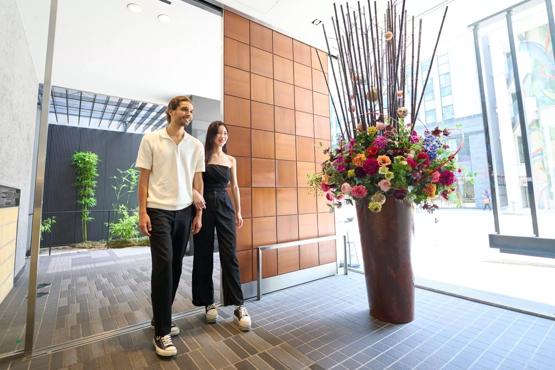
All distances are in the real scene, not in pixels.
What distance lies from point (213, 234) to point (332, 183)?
1.09m

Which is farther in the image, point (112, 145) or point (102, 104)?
point (112, 145)

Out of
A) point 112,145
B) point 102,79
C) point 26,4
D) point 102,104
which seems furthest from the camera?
point 112,145

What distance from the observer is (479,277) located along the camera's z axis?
9.86 ft

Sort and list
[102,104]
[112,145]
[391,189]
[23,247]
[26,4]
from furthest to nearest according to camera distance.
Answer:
[112,145], [102,104], [23,247], [26,4], [391,189]

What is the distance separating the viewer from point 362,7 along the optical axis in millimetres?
2600

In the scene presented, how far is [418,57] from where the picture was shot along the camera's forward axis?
204 centimetres

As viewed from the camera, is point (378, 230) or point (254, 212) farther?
point (254, 212)

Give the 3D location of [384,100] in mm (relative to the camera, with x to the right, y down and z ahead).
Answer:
(905, -717, 2260)

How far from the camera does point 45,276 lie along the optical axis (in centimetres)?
369

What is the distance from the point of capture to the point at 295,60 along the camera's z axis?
344 cm

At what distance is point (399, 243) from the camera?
2.07 metres

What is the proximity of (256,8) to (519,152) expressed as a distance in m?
3.30

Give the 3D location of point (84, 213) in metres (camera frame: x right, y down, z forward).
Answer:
(-5.12, 0.77, 7.07)

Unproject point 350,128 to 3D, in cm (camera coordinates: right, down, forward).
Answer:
(65, -50, 237)

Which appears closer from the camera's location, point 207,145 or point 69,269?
point 207,145

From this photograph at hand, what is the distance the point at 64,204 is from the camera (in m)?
7.00

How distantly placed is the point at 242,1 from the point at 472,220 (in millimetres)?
3659

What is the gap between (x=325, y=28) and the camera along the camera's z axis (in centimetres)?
335

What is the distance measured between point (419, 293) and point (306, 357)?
1.66 metres

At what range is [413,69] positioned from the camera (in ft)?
7.09

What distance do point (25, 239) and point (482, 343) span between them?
5285 millimetres

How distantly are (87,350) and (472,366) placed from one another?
240cm
